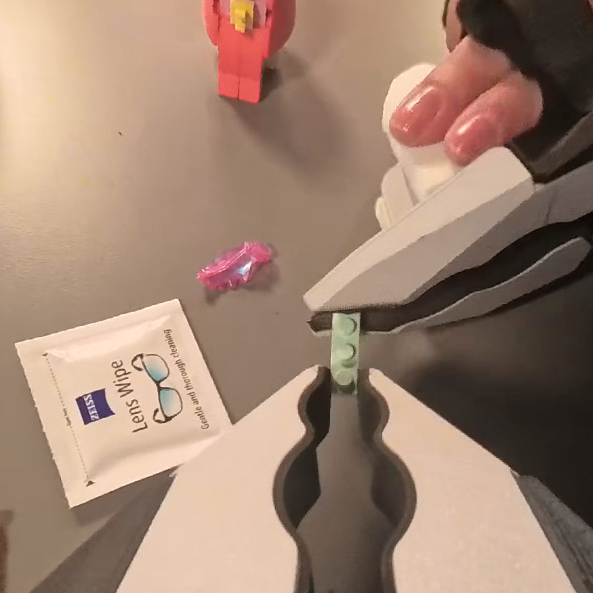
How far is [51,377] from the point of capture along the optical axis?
17.1 centimetres

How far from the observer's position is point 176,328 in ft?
0.608

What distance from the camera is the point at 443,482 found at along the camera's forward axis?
0.287ft

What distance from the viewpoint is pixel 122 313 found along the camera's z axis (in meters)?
0.187

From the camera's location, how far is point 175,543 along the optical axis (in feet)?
0.255

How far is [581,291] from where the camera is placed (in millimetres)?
216
